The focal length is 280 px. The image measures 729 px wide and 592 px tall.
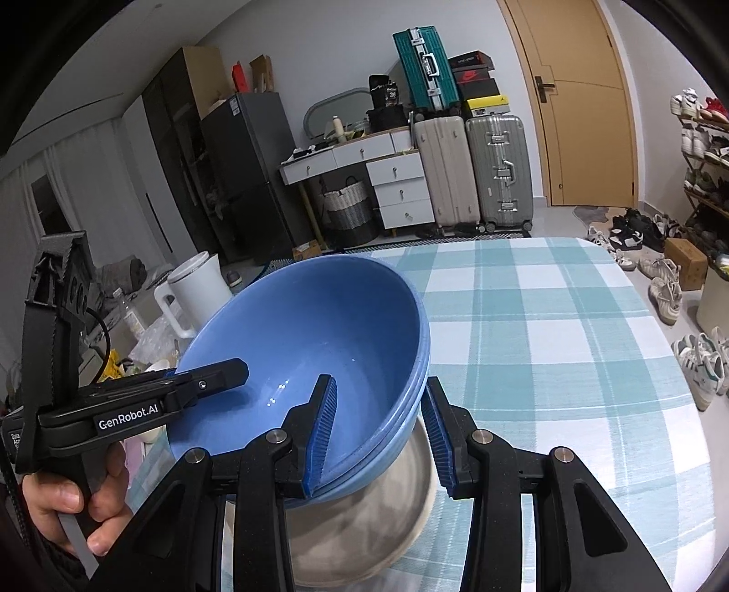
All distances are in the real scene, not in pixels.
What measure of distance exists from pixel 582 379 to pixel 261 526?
0.331 m

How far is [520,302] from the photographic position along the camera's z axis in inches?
15.21

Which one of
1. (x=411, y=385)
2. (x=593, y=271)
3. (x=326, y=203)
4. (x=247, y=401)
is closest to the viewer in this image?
(x=411, y=385)

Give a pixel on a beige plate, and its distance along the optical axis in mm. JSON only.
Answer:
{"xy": [365, 524], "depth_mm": 187}

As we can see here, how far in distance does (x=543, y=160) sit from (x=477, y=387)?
94.77 inches

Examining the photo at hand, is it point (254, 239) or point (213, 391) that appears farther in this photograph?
point (254, 239)

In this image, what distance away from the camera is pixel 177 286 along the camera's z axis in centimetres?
59.8

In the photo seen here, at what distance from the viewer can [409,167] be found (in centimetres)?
168.8

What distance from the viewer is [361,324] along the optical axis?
0.211 metres

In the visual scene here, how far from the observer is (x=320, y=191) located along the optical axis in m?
2.195

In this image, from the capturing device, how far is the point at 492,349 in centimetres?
33.4

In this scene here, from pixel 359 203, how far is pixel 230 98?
1534mm

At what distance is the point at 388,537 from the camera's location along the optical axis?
0.171 m

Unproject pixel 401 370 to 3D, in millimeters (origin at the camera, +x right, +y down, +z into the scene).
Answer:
(15, 35, 169)

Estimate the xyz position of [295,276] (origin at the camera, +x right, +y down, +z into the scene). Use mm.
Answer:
(-68, -32, 226)

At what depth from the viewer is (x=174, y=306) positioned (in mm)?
788

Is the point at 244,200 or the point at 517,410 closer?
the point at 517,410

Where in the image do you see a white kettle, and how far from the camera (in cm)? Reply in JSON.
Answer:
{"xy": [196, 292], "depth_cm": 62.3}

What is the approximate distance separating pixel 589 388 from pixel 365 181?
85.04 inches
